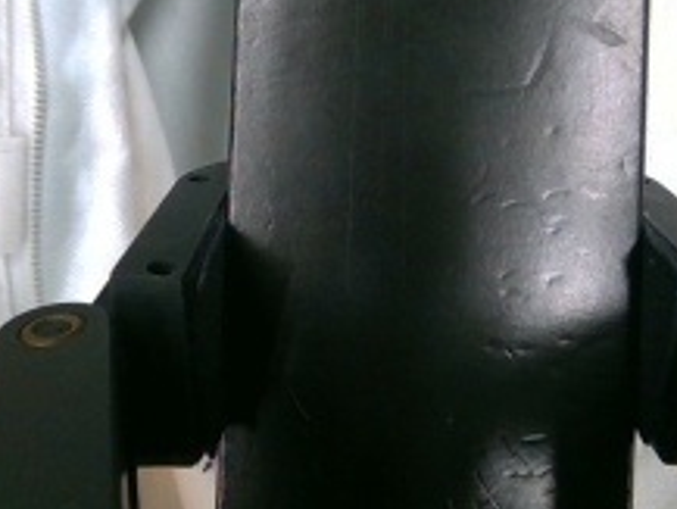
Query: point x=444, y=117 vs point x=70, y=145, which is further away
Result: point x=70, y=145
Query: Tell me how far into the scene point x=631, y=245 sits, measured from the camera. I need it in mm. Just the number.
Result: 83
Query: What distance is point x=416, y=113 from the camera at (mm)? Just the number.
Result: 82
Query: Farther one, point x=14, y=357 or point x=85, y=254?
Result: point x=85, y=254
Query: How far does point x=14, y=357 sit from point x=70, y=145 (mm)? Just the number.
Result: 96
Query: Under 200 mm from the camera, point x=650, y=204? Write 1 for yes and 0 for no.
Result: 1
Query: How distant is point x=444, y=117 from point x=631, y=245 (mm)? Just the number.
Result: 28
